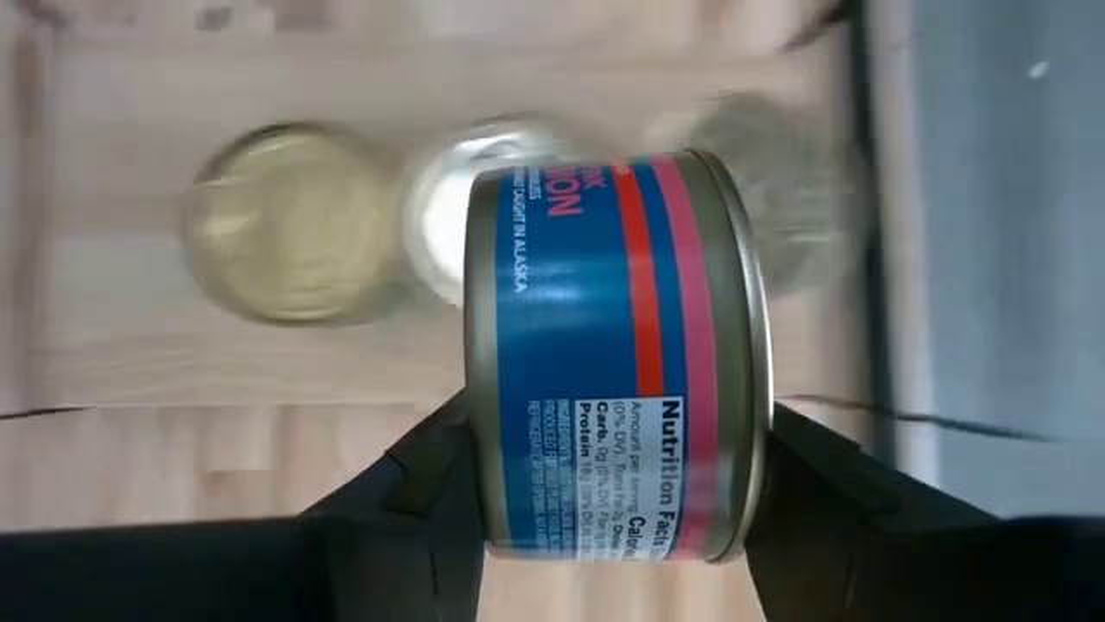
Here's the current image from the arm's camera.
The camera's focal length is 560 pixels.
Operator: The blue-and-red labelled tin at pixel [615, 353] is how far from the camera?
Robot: It's roughly 8.1 cm from the lens.
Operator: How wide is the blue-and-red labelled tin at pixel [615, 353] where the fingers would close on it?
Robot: Maybe 4.5 cm.
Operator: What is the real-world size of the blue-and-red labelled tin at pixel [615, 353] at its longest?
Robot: It measures roughly 6.7 cm.
